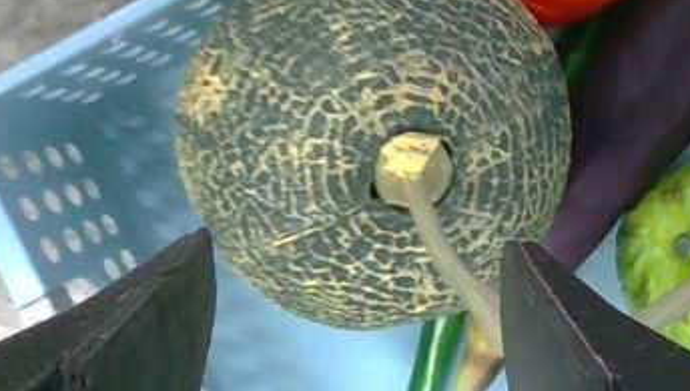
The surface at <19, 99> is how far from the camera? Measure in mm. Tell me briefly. 275 millimeters, roughly.
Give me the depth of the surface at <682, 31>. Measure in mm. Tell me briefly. Somewhere near 279 millimeters.
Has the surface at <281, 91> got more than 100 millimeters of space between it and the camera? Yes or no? yes
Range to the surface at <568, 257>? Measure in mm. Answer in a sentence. The camera is 303 millimeters from the surface at <568, 257>.
